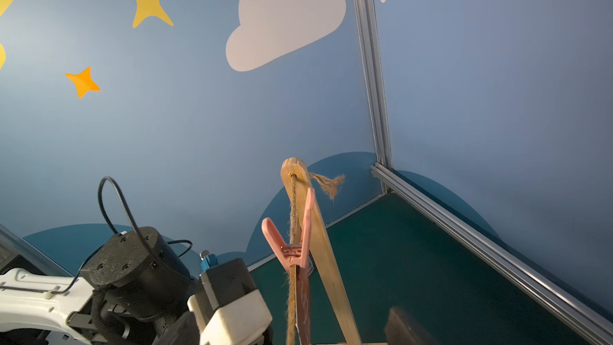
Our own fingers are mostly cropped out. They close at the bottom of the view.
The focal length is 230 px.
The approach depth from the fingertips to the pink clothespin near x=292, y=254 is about 7.3 centimeters.
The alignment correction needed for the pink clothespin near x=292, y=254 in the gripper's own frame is 0.3 centimeters right and 2.5 centimeters down.
